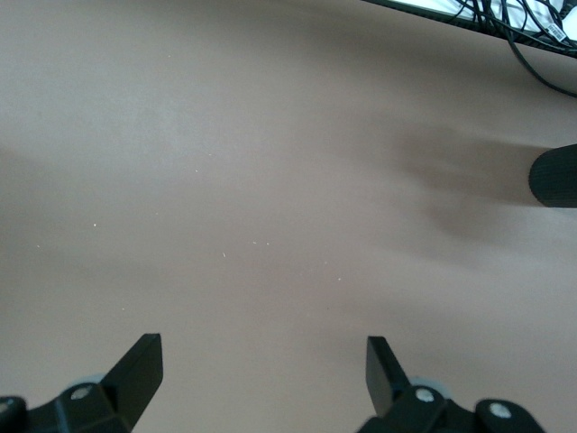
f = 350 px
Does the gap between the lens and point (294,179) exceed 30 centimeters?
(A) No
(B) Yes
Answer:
(B) Yes
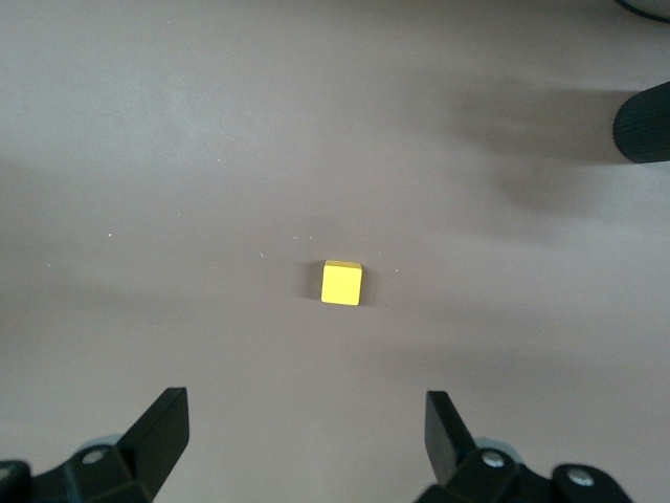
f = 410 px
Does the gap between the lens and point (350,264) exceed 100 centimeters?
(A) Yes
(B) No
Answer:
(B) No
